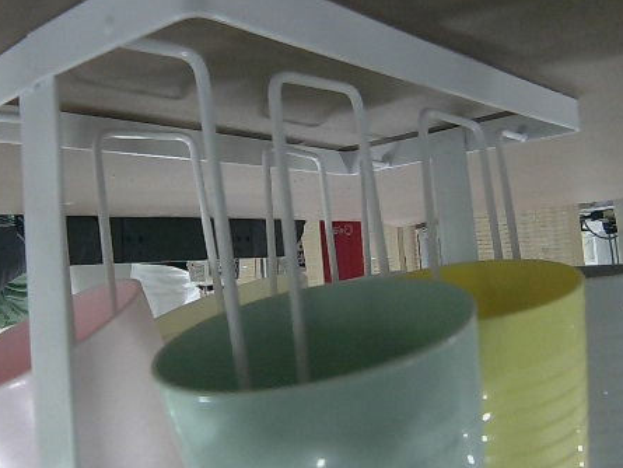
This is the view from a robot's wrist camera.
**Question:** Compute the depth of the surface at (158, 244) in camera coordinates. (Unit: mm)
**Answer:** Roughly 682 mm.

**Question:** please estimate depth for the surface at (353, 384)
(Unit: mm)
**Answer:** It's roughly 119 mm from the lens.

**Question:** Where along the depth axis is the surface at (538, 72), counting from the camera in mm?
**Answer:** About 245 mm.

